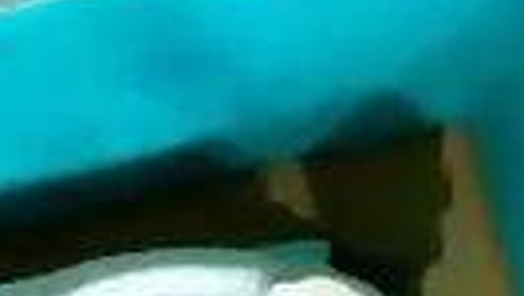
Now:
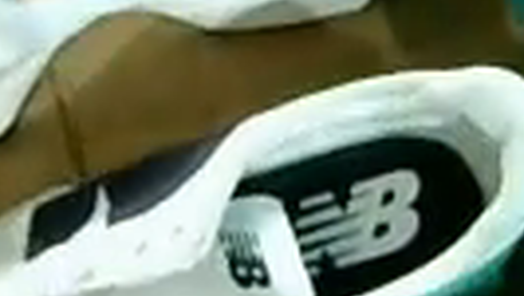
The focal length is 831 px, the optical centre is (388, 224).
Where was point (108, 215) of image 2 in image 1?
out of view
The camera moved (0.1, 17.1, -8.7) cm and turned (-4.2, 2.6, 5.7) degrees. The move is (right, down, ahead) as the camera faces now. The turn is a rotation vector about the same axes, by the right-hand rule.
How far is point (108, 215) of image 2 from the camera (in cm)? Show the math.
Match in image 1: out of view, so can't triangulate
Depth by eye ~ 25.1 cm
